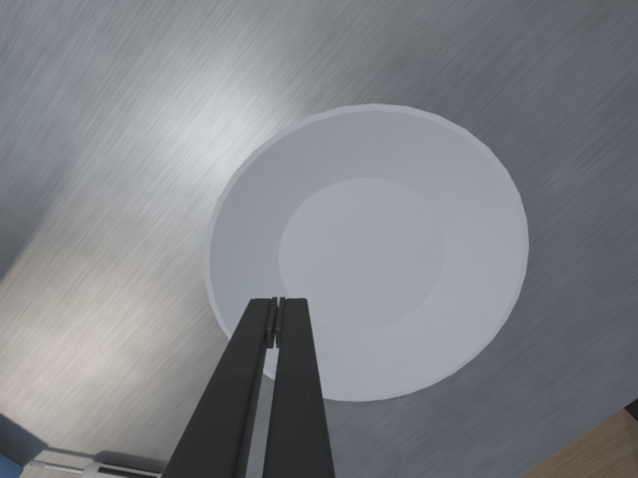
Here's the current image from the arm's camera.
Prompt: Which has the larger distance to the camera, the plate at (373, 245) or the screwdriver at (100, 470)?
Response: screwdriver

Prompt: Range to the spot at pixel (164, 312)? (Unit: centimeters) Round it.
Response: 23

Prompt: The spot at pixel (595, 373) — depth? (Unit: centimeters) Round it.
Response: 25

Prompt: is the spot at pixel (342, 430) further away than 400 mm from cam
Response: no

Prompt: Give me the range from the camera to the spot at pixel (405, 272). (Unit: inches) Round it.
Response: 8

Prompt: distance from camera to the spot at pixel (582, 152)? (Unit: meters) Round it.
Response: 0.20

